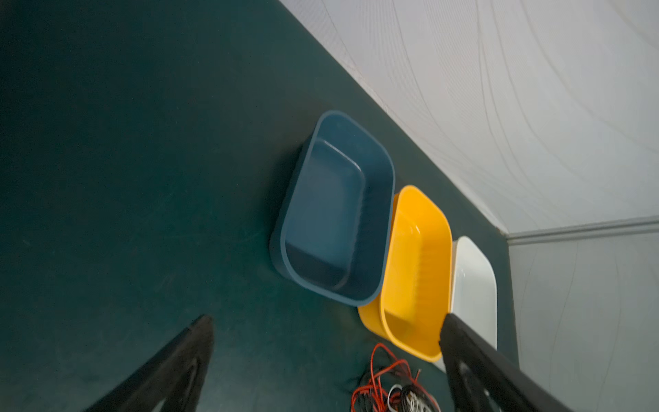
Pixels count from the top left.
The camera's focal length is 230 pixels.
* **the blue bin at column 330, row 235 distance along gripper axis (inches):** 9.3
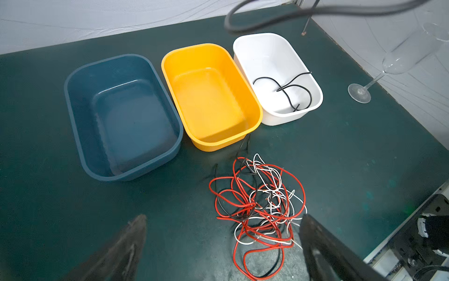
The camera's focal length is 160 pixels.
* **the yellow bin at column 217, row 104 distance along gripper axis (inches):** 12.6
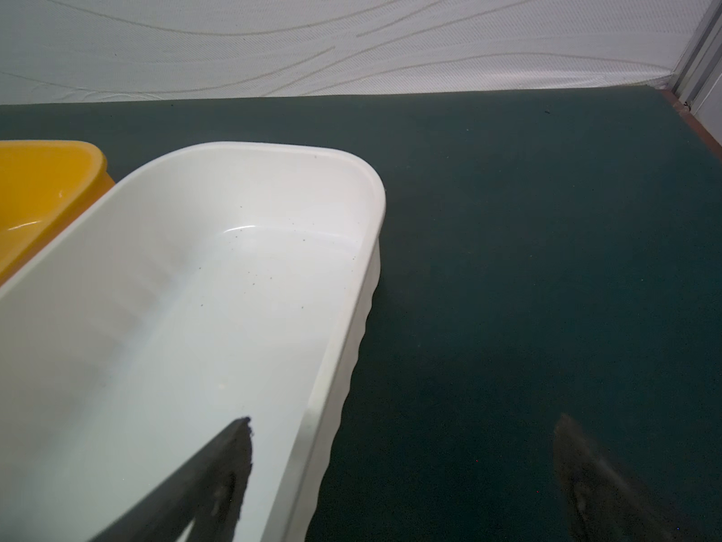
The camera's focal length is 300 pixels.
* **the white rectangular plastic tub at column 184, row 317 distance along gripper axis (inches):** 3.9
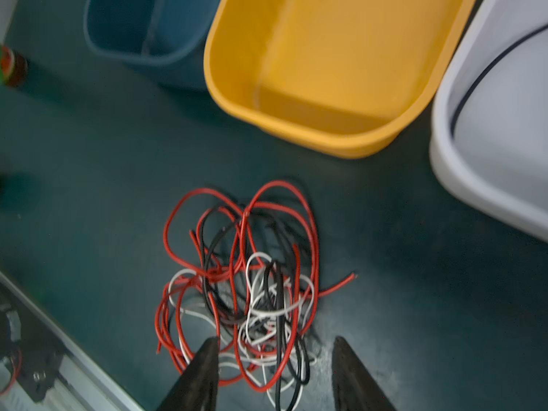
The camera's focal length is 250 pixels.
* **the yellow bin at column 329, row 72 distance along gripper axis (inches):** 7.6
